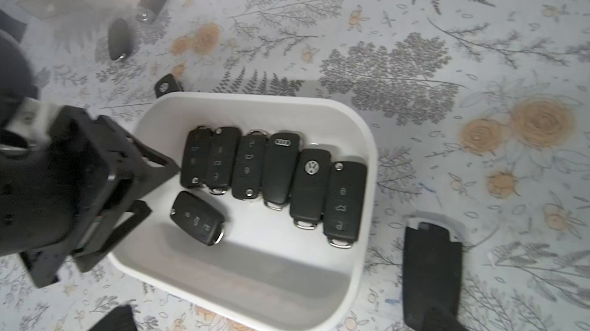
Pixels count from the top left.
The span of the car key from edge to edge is four centimetres.
